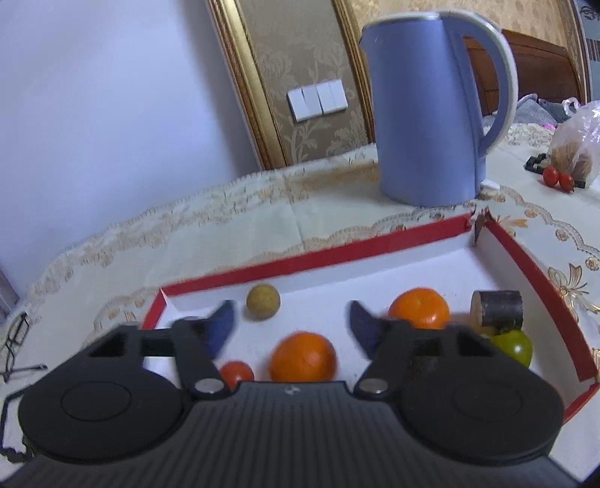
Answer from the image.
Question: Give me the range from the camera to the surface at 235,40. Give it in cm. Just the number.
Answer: 59.9

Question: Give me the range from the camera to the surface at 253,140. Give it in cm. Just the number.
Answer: 75.2

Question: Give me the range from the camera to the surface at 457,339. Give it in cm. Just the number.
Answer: 7.8

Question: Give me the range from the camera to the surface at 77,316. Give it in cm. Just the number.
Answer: 31.0

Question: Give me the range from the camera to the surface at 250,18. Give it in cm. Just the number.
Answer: 59.8

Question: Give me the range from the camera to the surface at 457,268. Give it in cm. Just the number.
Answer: 21.2

